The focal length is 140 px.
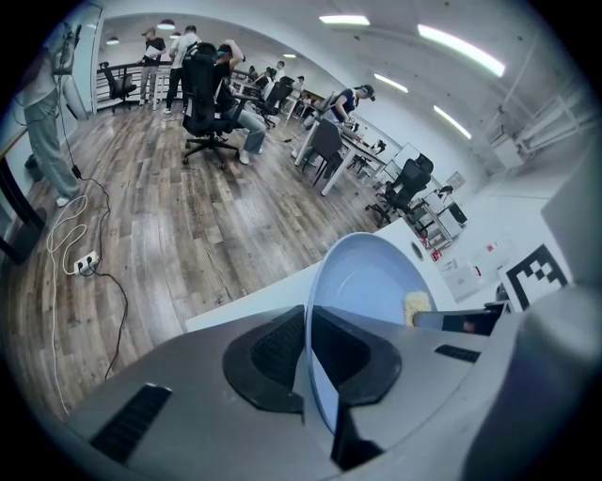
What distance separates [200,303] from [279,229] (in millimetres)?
770

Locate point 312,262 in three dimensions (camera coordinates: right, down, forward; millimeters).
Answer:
(64, 194, 1122)

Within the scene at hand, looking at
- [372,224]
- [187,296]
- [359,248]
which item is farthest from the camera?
[372,224]

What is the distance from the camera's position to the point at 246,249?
0.927 meters

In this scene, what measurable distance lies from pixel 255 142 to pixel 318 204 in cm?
98.6

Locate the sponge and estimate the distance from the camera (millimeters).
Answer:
(417, 306), 163 millimeters

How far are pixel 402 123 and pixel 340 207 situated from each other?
4577mm

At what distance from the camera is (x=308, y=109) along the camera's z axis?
5.233 m

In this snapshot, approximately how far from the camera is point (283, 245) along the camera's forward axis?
3.563 ft

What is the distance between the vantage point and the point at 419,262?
0.323 meters

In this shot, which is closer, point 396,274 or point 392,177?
point 396,274

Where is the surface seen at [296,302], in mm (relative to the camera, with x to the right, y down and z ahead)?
(-8, 68, 143)

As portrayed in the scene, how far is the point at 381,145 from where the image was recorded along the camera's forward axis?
12.338ft

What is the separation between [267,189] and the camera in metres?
1.389

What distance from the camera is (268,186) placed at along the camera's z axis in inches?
56.08

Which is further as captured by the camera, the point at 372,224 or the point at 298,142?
the point at 298,142

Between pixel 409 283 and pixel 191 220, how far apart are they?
1.172 metres

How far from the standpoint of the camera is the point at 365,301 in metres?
0.153
